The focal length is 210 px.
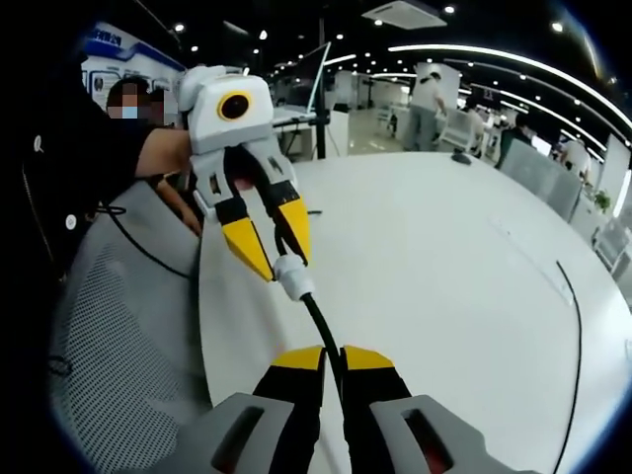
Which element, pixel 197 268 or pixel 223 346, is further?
pixel 197 268

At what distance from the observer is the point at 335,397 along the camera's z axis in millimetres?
157

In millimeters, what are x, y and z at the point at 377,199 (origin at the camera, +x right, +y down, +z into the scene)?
(115, -95, 425)

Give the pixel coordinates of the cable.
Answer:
(318, 316)

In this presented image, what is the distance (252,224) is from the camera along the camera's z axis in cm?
14.6

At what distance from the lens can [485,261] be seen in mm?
281

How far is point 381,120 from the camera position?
405.1 cm

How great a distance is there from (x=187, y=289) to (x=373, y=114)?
554.0 centimetres

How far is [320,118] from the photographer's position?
659 mm

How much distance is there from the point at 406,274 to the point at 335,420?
205 mm

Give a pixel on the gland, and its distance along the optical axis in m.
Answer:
(291,277), 0.132 m

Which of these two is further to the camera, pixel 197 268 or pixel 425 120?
pixel 425 120

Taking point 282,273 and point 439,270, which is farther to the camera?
point 439,270

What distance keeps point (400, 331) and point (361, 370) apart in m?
0.158

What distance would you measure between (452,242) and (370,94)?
5.979 metres

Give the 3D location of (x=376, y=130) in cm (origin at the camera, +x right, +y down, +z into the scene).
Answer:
(121.3, -259.7, 413.8)

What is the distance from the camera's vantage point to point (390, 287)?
0.838 feet

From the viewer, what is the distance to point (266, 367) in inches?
7.08

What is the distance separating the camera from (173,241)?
0.903 ft
